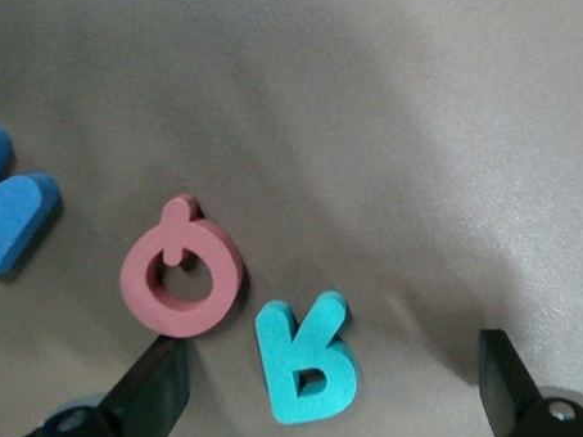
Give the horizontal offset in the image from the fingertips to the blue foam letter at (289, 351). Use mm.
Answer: left: 11 millimetres
